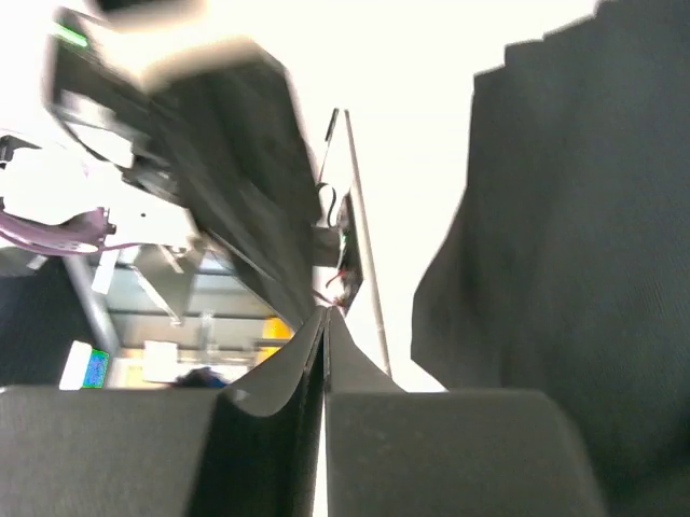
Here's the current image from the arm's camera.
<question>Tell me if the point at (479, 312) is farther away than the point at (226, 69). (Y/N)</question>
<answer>Y</answer>
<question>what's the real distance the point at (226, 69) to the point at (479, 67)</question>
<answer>9.6 inches</answer>
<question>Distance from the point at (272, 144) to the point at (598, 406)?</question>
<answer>6.7 inches</answer>
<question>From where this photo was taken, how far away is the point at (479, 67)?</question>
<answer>13.5 inches</answer>
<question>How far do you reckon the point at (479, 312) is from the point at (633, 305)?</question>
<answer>4.0 inches</answer>
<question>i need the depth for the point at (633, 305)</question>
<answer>5.9 inches</answer>
